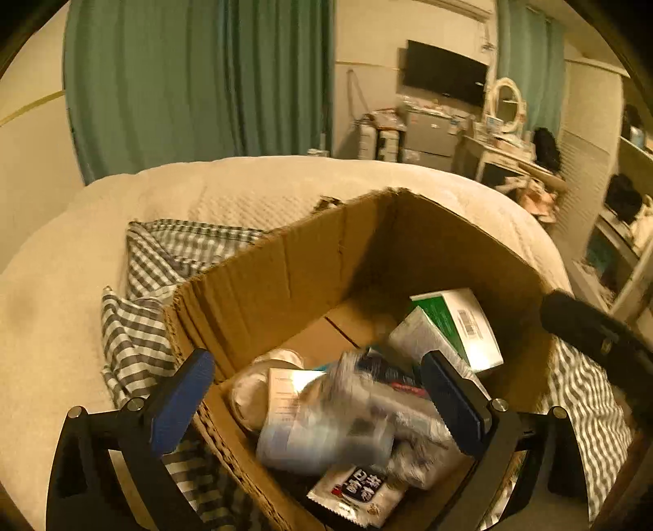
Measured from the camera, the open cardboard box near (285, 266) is 8.6 in away.
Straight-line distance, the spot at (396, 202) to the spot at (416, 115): 65.0 in.
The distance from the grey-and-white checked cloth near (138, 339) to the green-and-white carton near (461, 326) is 13.8 in.
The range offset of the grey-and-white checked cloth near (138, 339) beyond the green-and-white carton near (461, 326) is 1.4 in.
